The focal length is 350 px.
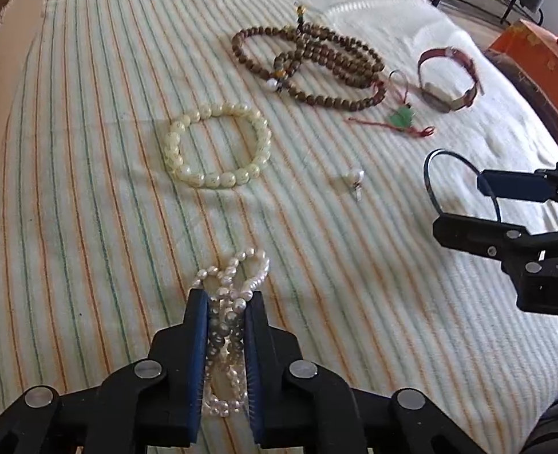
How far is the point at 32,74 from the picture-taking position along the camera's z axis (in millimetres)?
171

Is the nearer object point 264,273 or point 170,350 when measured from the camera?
point 170,350

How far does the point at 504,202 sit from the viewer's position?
241mm

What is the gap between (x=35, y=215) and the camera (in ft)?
0.436

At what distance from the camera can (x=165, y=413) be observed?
0.064 m

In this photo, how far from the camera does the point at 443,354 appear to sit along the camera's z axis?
16.1 centimetres

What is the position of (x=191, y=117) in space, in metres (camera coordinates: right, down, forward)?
(-0.047, -0.060, 0.183)

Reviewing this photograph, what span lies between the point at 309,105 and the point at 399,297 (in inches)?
5.20

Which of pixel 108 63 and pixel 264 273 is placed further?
pixel 108 63

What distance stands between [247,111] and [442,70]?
255 millimetres

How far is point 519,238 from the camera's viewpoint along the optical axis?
0.134 m

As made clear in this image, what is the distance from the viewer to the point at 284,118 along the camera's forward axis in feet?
0.684

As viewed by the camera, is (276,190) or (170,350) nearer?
(170,350)

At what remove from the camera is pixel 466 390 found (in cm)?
15.4

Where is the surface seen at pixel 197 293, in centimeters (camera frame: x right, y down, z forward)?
(-2.7, 2.2, 11.3)

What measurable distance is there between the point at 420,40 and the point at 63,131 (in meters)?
0.379

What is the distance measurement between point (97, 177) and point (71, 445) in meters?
0.127
